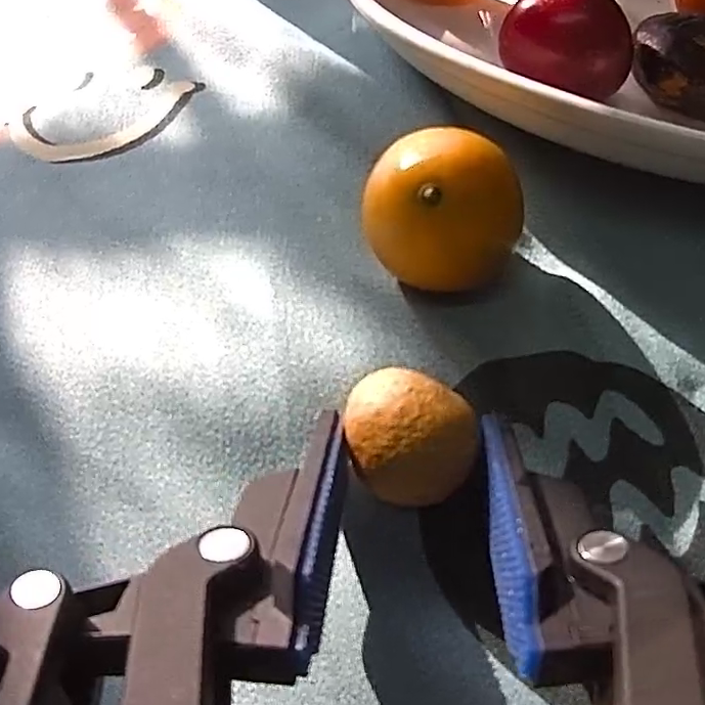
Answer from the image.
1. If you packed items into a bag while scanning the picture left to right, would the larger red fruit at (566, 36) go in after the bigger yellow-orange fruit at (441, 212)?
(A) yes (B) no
(A)
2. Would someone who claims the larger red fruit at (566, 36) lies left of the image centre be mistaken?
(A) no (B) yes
(B)
